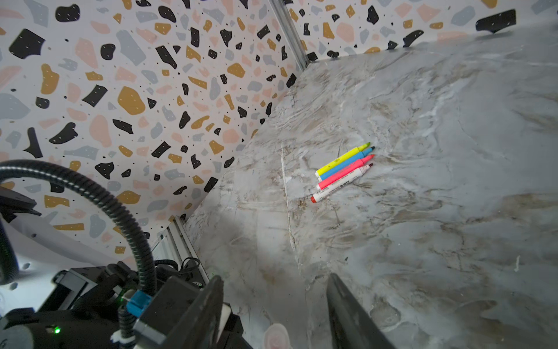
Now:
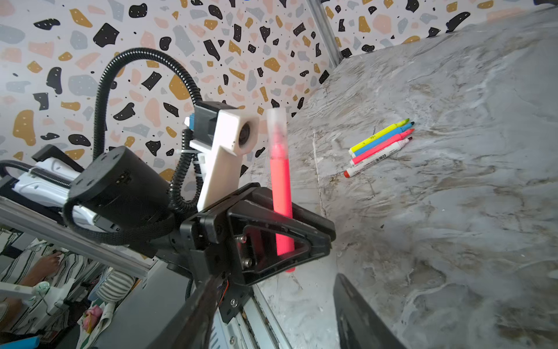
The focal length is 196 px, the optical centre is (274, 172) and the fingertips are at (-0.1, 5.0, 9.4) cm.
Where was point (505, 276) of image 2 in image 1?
[448, 315]
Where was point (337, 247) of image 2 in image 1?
[306, 280]
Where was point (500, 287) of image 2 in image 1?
[443, 326]
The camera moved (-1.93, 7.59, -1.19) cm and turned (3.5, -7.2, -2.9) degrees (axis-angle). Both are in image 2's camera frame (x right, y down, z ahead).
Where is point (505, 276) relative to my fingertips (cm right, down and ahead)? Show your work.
In image 1: (448, 315)
Lens distortion: small
Corrected for the turn = (448, 315) rotated by (-3.5, 7.2, 2.9) degrees = (500, 367)
Disparity in y = 367 - 276 = 91 px
Pixels from centre = 367 - 172 = 195 px
Depth = (focal length * move down - pixels from centre * move ahead) / disparity = (196 * 7.59 - 195 * (-1.19)) / 91 = (1487.64 - (-232.05)) / 91 = 1719.69 / 91 = 18.9 cm
Right of the camera ≈ 22.3 cm
Down from the camera ≈ 9.4 cm
Offset = (right, down, depth) - fingertips = (22.3, 9.4, 18.9) - (-0.1, 5.0, 9.4) = (22.4, 4.4, 9.5) cm
Between the fingers? no
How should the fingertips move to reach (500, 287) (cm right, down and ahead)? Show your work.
In image 1: (443, 326)
Lens distortion: small
Corrected for the turn = (443, 326) rotated by (-3.5, 7.2, 2.9) degrees = (493, 380)
Disparity in y = 380 - 287 = 93 px
Pixels from centre = 380 - 172 = 208 px
Depth = (focal length * move down - pixels from centre * move ahead) / disparity = (196 * 7.59 - 208 * (-1.19)) / 93 = (1487.64 - (-247.52)) / 93 = 1735.16 / 93 = 18.7 cm
Right of the camera ≈ 21.6 cm
Down from the camera ≈ 10.2 cm
Offset = (right, down, depth) - fingertips = (21.6, 10.2, 18.7) - (-0.1, 5.0, 9.4) = (21.7, 5.2, 9.3) cm
Between the fingers? no
